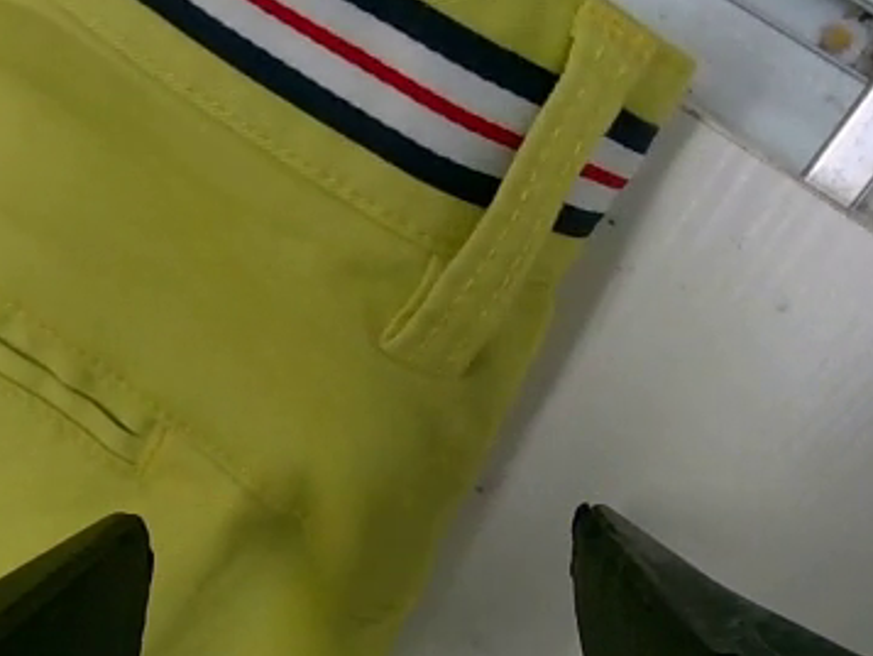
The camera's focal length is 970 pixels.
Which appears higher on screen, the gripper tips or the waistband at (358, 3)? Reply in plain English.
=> In the picture, the waistband at (358, 3) appears higher than the gripper tips.
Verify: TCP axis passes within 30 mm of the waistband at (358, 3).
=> No
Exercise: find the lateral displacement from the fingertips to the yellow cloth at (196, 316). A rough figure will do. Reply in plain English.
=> That's 28 mm left.
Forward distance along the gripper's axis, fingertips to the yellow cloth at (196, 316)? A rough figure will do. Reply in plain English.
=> 35 mm ahead.
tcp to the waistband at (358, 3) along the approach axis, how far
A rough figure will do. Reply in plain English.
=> The waistband at (358, 3) is 36 mm ahead.
